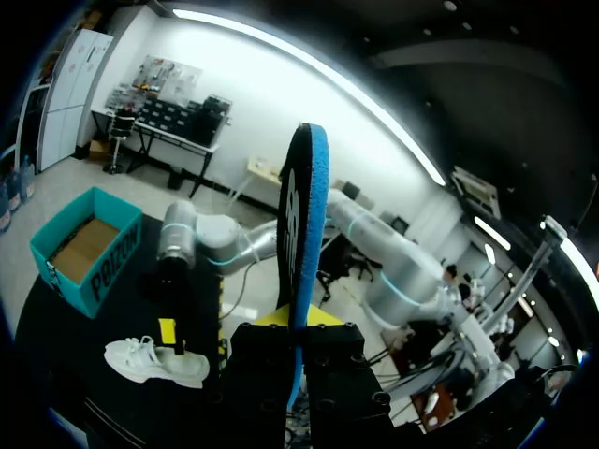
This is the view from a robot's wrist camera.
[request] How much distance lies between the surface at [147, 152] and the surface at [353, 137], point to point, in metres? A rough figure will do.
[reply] 3.49
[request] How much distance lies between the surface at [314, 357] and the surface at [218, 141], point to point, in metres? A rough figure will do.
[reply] 3.12
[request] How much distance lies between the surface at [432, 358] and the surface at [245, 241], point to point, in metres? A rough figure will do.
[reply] 0.79
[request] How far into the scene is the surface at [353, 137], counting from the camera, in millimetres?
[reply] 3059
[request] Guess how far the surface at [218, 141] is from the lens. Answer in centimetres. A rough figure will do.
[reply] 258
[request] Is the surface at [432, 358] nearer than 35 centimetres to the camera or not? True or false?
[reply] False
